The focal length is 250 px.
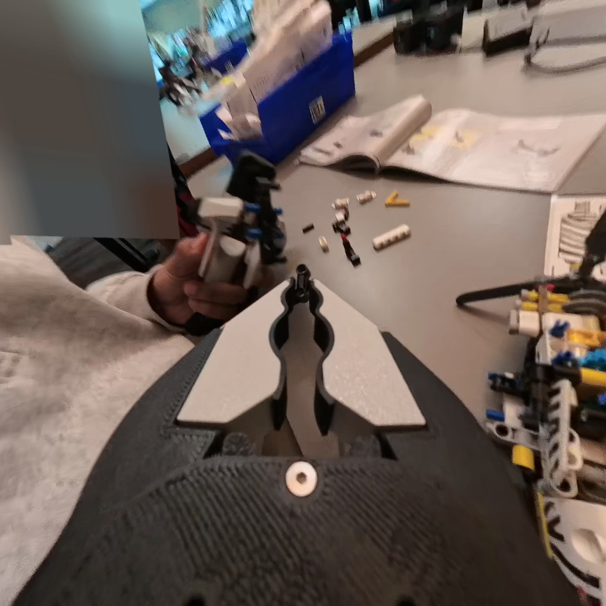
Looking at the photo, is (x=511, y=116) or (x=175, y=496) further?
(x=511, y=116)

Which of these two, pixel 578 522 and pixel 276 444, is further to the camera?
pixel 276 444

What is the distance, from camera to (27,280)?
0.17 meters

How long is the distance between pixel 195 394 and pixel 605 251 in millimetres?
200

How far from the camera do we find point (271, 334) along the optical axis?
3.61 inches

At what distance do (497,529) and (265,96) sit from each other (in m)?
0.57

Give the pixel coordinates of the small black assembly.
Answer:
[255,203]

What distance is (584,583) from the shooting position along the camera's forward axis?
3.18 inches

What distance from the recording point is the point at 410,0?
6.784 feet

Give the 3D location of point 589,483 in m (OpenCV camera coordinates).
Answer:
(0.112, 0.070, 0.099)

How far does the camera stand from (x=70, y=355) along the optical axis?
6.79 inches

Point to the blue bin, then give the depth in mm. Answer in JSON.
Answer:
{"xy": [288, 108], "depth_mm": 453}

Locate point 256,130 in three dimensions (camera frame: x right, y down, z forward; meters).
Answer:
(-0.086, -0.316, 0.467)

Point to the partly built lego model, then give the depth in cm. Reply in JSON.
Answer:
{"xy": [550, 377], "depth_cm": 10.7}

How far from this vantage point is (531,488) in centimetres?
12.1

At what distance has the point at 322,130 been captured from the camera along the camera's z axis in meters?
0.51

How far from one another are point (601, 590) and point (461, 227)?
24.0 centimetres

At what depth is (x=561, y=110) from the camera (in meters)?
0.28

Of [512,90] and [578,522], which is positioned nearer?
[578,522]

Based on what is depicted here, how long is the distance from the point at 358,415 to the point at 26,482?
0.16m

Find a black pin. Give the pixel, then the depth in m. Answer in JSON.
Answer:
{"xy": [301, 278], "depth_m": 0.144}
